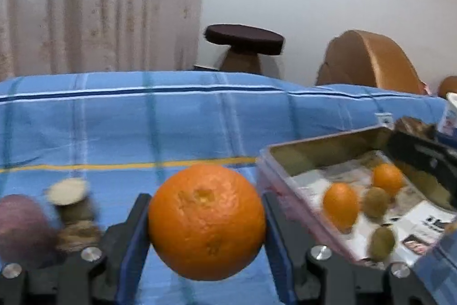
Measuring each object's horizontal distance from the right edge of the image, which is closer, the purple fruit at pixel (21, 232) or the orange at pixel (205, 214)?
The orange.
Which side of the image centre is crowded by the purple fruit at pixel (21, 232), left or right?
Left.
